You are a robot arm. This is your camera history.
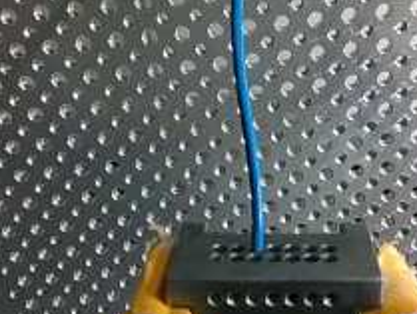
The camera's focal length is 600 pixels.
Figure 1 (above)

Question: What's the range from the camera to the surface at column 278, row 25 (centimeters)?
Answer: The depth is 36.2 cm.

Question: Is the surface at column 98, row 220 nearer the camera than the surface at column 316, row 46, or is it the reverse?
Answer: Going with the surface at column 316, row 46.

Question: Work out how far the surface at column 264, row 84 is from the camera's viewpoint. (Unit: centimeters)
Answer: It's 37.3 cm away.

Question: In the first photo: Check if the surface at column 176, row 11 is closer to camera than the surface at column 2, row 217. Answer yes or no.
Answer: Yes

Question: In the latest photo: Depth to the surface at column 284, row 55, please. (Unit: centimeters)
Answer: 36.9 cm.

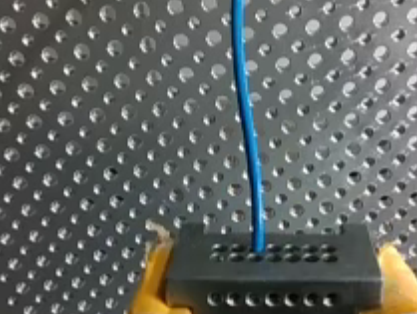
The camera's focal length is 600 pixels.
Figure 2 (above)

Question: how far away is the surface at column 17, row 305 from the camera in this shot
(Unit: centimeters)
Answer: Maybe 44.7 cm.

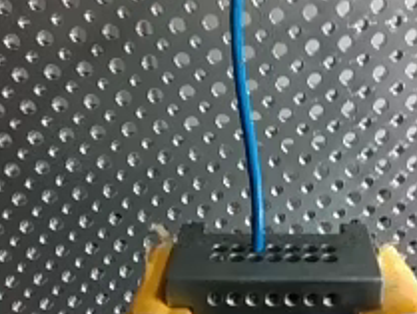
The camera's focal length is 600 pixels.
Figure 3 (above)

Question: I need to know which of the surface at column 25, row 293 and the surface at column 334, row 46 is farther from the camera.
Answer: The surface at column 25, row 293.

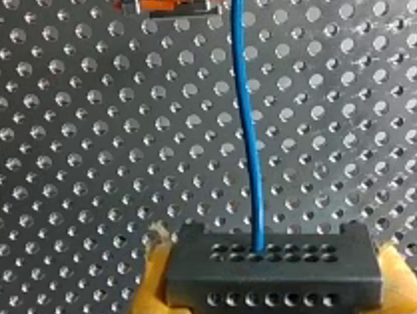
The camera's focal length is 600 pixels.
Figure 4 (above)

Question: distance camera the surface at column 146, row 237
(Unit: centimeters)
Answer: Maybe 41.5 cm.

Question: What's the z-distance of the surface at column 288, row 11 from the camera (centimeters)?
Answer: Approximately 36.2 cm.

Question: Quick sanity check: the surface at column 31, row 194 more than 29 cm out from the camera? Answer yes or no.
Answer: Yes

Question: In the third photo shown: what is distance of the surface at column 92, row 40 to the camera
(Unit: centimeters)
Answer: Close to 37.3 cm.

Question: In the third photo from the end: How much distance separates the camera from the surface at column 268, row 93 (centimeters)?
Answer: Around 37.5 cm.

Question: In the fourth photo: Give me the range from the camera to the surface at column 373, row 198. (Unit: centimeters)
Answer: About 39.2 cm from the camera.

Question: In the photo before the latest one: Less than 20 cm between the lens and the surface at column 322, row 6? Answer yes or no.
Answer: No

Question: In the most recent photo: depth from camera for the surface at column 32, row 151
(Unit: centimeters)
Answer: Somewhere near 40.3 cm.

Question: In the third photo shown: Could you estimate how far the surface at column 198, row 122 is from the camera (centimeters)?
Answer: About 38.4 cm.

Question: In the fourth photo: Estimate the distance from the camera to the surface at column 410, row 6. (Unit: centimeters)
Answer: Estimated at 35.7 cm.

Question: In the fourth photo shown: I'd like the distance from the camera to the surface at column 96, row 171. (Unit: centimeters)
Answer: 40.3 cm, roughly.

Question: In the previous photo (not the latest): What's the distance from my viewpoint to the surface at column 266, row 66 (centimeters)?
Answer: Its depth is about 37.2 cm.

